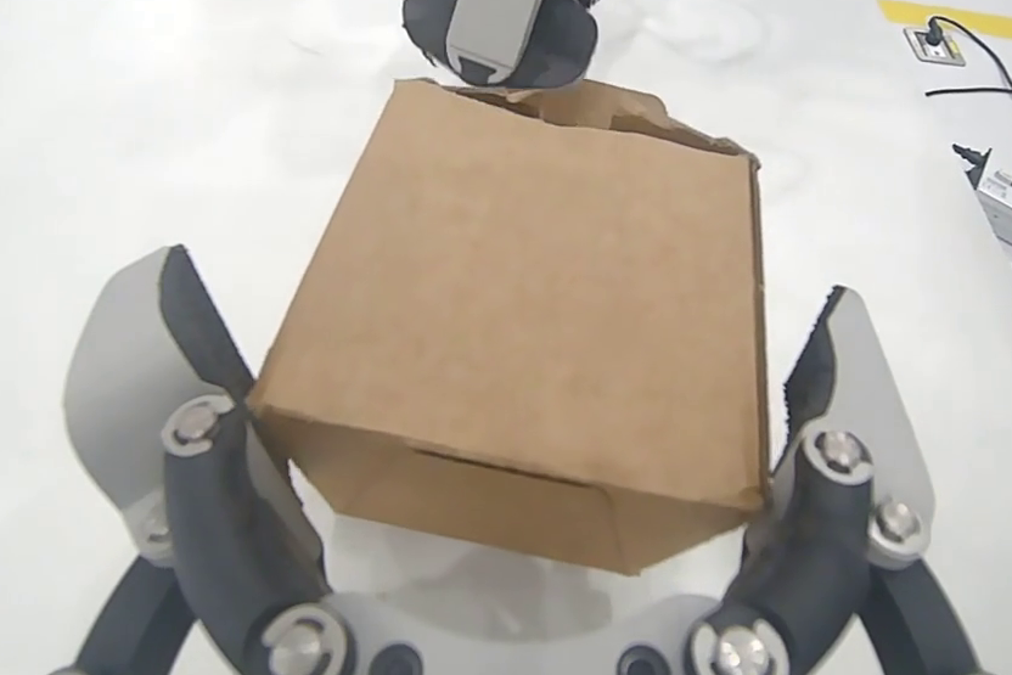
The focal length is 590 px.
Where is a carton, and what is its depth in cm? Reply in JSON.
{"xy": [538, 319], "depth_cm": 9.9}
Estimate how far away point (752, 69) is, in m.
0.281
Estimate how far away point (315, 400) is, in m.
0.087
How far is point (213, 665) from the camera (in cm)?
13.0
